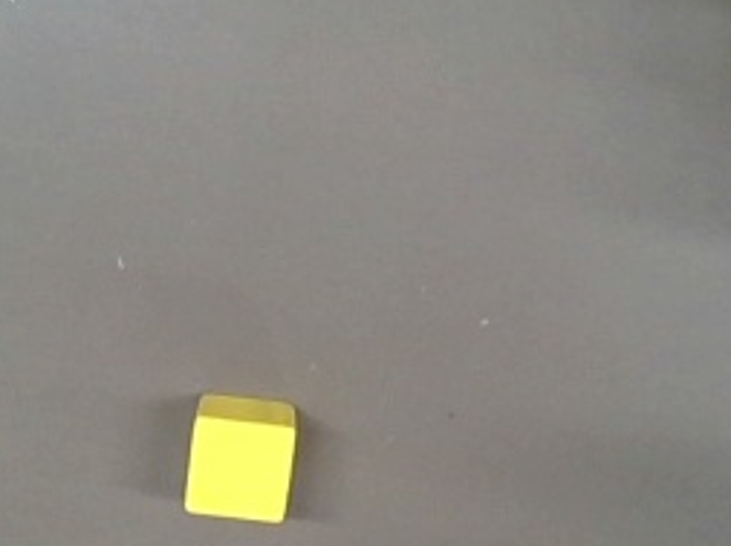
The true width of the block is 5.2 cm.
